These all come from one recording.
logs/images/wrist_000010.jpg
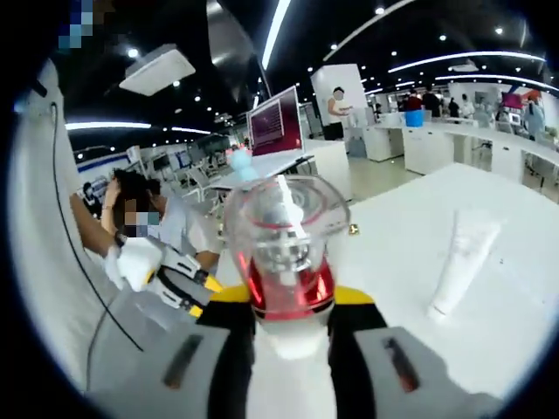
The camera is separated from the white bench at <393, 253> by 34cm.
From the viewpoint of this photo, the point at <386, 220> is 46cm away.
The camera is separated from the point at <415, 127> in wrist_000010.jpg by 208cm.
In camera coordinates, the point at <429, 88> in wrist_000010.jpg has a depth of 326cm.
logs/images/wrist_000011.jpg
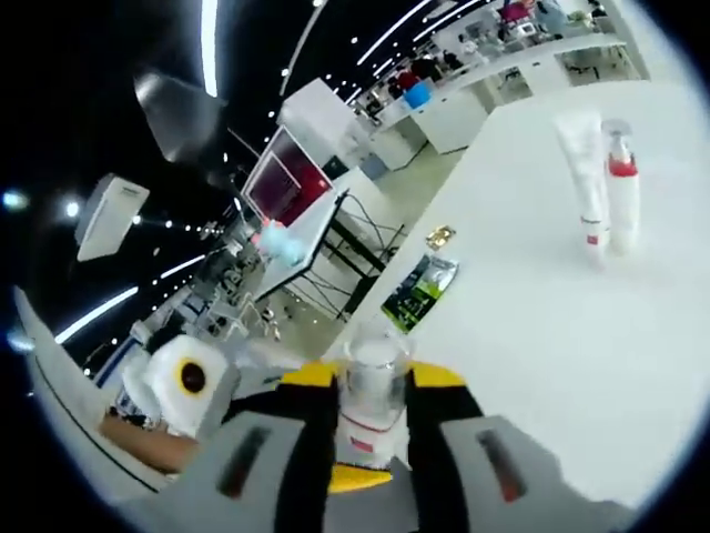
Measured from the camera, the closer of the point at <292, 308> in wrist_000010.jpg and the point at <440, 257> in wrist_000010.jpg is the point at <292, 308> in wrist_000010.jpg.
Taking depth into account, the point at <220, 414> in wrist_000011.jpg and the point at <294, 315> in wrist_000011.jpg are 287cm apart.
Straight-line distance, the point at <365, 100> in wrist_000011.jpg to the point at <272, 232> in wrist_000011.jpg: 542cm.
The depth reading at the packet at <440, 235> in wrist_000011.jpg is 49cm.
